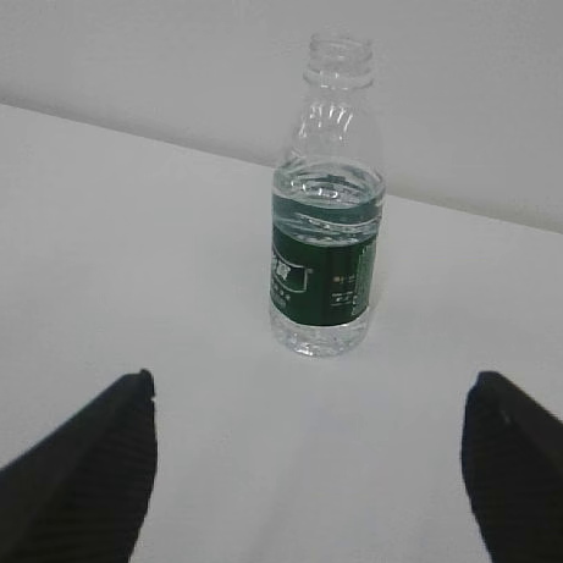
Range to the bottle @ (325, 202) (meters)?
0.299 m
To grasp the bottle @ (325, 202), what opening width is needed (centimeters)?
5.9 cm
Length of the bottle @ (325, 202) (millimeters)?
173 mm
